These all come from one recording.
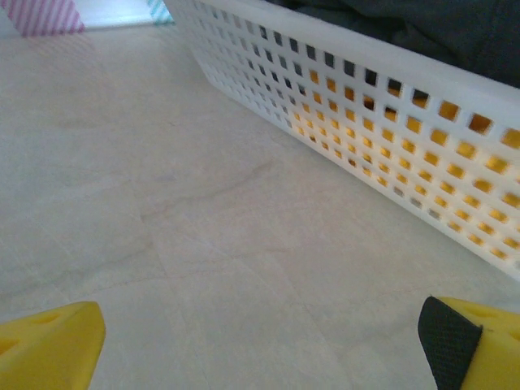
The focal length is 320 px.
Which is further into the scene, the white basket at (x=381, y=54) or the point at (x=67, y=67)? the point at (x=67, y=67)
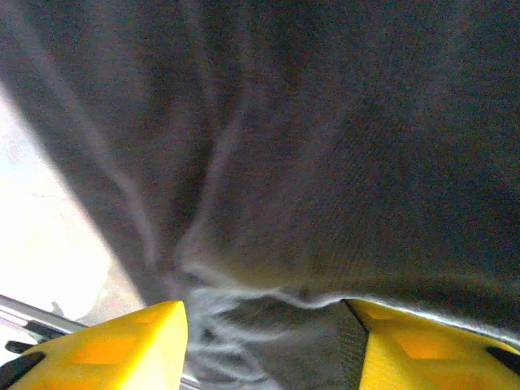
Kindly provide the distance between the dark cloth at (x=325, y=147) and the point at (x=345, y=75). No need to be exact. approximately 2 cm
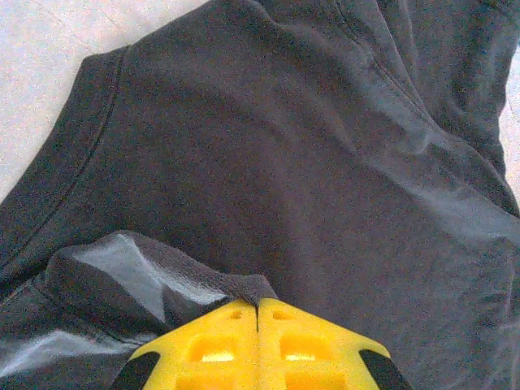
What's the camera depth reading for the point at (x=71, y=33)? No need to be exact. approximately 18 cm
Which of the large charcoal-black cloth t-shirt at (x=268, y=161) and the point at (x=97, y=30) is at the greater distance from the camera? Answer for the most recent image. the large charcoal-black cloth t-shirt at (x=268, y=161)
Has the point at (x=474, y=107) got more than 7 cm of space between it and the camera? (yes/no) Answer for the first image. yes
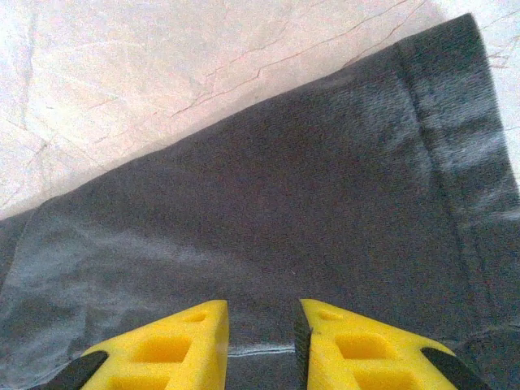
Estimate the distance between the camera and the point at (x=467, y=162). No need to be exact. approximately 12 cm
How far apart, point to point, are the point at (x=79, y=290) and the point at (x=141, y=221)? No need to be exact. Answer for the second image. approximately 15 cm
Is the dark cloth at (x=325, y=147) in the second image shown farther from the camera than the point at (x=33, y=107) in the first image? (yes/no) no
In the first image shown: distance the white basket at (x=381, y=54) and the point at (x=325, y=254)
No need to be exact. approximately 10 cm
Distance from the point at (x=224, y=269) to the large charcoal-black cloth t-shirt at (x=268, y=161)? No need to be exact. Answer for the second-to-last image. approximately 8 cm
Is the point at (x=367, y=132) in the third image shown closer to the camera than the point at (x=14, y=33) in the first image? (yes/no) yes
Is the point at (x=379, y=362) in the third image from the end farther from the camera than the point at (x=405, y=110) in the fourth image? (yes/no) no
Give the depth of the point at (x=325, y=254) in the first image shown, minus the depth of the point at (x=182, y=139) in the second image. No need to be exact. 7 cm
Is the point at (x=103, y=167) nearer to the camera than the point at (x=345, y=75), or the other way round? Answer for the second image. the point at (x=345, y=75)
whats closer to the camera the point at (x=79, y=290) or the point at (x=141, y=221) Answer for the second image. the point at (x=141, y=221)
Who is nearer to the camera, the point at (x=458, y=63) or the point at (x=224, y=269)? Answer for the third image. the point at (x=224, y=269)
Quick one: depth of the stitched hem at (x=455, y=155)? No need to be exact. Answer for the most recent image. approximately 12 cm
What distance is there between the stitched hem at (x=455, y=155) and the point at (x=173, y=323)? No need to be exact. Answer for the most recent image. approximately 11 cm
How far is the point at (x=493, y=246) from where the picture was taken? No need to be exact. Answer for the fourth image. approximately 13 cm
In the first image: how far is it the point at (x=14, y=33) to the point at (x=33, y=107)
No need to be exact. approximately 19 cm
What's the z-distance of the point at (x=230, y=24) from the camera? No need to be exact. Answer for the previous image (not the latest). approximately 21 cm
